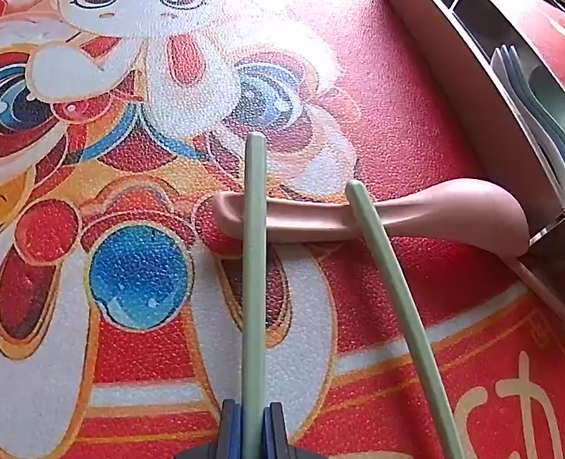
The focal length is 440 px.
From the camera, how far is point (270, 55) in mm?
228

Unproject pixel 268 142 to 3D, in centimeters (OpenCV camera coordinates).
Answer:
(-0.5, -3.8, 18.8)

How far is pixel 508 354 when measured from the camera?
164mm

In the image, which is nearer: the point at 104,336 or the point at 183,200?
the point at 104,336

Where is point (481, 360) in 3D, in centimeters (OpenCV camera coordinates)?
(8.1, 4.9, 15.9)

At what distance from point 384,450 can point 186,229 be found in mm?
102

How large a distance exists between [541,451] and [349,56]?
230mm

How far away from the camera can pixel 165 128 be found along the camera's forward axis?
17.8 centimetres

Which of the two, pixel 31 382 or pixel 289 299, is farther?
pixel 289 299

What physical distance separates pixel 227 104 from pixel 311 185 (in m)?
0.055

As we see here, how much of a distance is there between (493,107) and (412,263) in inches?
4.31

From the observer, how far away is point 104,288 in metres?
0.133

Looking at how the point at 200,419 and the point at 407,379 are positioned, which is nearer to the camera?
the point at 200,419

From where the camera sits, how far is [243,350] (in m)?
0.125

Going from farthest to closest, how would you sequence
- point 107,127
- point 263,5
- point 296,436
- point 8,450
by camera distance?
point 263,5, point 107,127, point 296,436, point 8,450

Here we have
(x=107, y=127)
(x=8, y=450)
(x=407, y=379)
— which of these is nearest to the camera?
(x=8, y=450)

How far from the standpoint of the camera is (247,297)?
0.433 feet

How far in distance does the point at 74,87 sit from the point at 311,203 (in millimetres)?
120

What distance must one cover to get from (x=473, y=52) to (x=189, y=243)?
191 millimetres

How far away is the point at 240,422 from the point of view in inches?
4.25

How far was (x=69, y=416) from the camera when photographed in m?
0.108

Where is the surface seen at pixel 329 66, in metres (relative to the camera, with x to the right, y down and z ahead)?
(0.027, -0.093, 0.237)

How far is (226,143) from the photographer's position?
0.597ft
